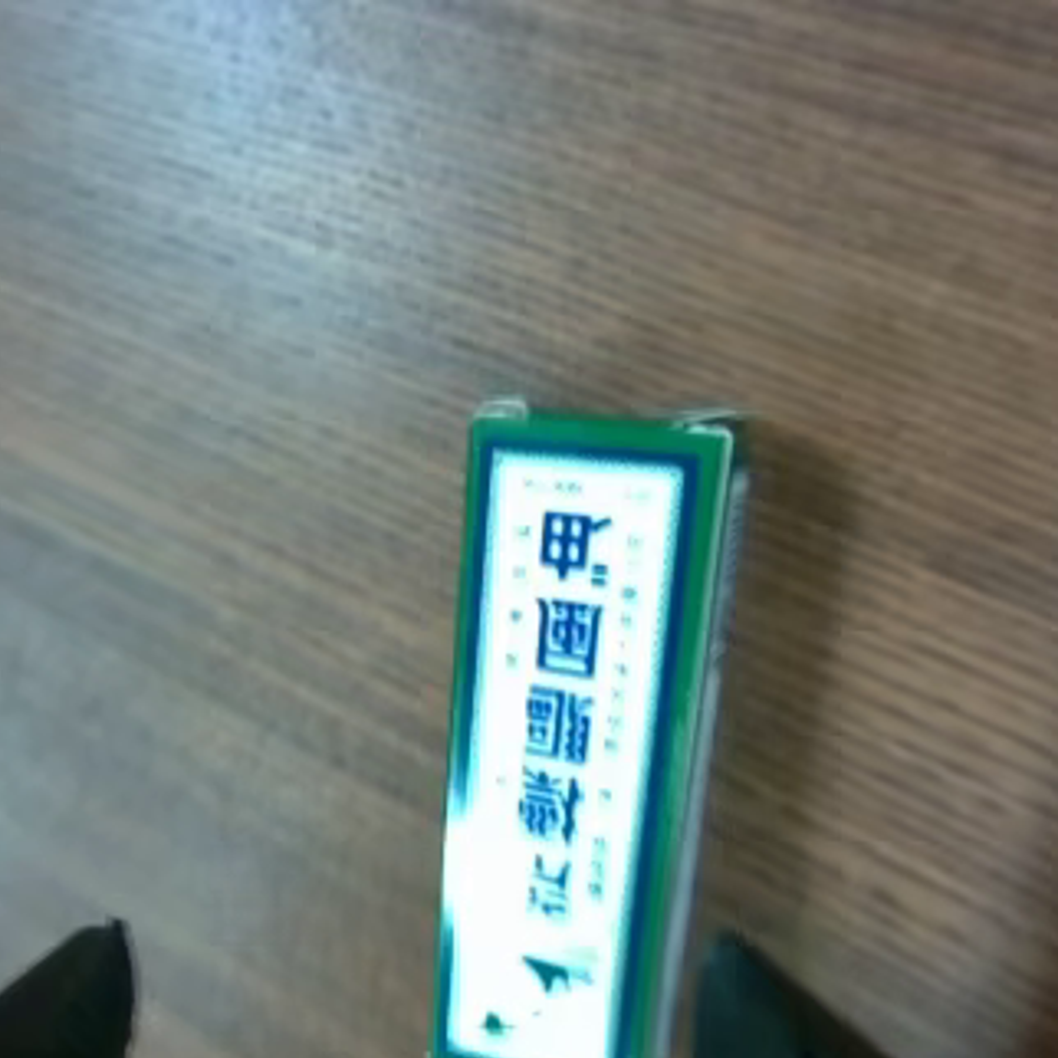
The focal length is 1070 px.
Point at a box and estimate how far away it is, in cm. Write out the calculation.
Pixel: (606, 497)
Edges: (451, 755), (703, 773)
Apparent span = √((703 − 451)² + (773 − 755)²) = 253 px
True span ≈ 3.2 cm
Distance = focal length × true span / apparent span = 1070 × 3.2 / 253 = 13.5 cm
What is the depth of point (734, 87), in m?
0.141
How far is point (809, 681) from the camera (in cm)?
14.9
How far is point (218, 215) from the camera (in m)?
0.172
